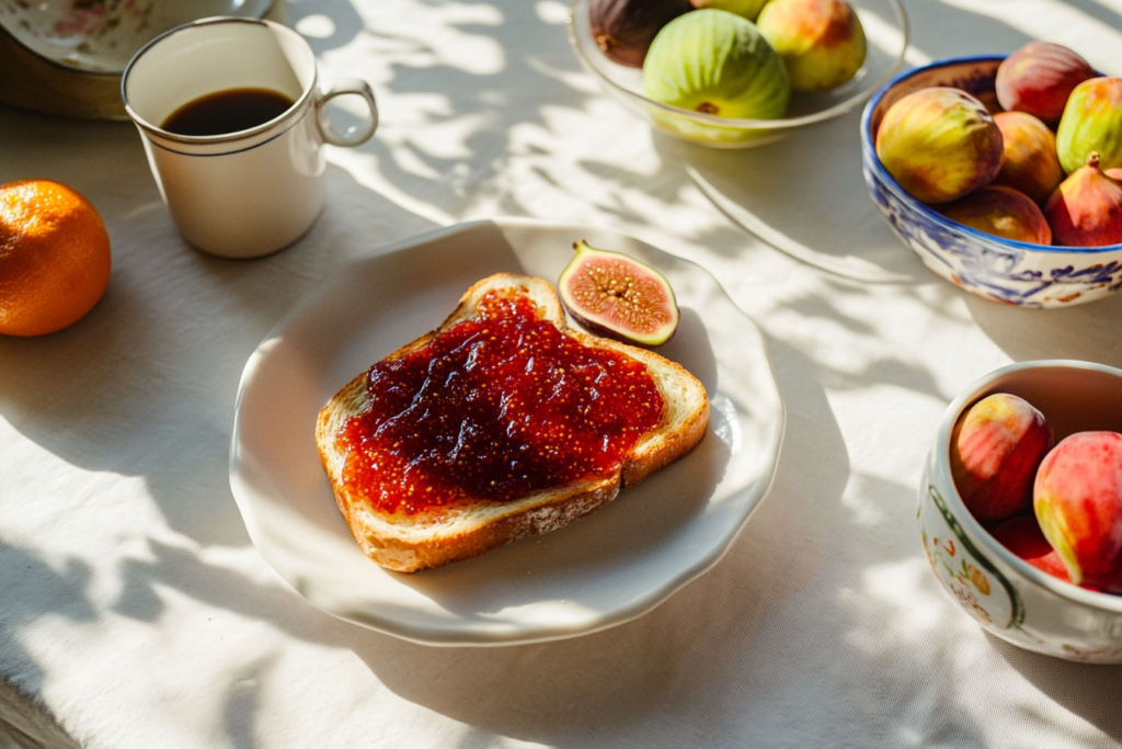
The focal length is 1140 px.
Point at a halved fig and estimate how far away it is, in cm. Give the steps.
Location: (618, 296)
Endpoints: (565, 268), (675, 329)
Apparent size = √((675 − 565)² + (329 − 268)²) = 126 px
Physical size ≈ 5.2 cm
Distance = focal length × physical size ÷ apparent size = 1140 × 5.2 ÷ 126 = 47.0 cm
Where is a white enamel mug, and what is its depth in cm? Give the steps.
Location: (242, 161)
Endpoints: (197, 22), (281, 247)
Apparent size = √((281 − 197)² + (247 − 22)²) = 240 px
Physical size ≈ 10.3 cm
Distance = focal length × physical size ÷ apparent size = 1140 × 10.3 ÷ 240 = 48.9 cm
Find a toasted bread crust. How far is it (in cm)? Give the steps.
Location: (517, 513)
Endpoints: (342, 513), (702, 388)
Apparent size = √((702 − 342)² + (513 − 388)²) = 381 px
Physical size ≈ 14.0 cm
Distance = focal length × physical size ÷ apparent size = 1140 × 14.0 ÷ 381 = 41.9 cm
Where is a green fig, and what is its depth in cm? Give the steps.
Location: (716, 67)
Endpoints: (648, 50), (789, 88)
Apparent size = √((789 − 648)² + (88 − 50)²) = 146 px
Physical size ≈ 6.4 cm
Distance = focal length × physical size ÷ apparent size = 1140 × 6.4 ÷ 146 = 50.0 cm
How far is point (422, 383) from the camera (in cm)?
45.1
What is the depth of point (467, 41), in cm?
61.0
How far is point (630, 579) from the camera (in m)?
0.403
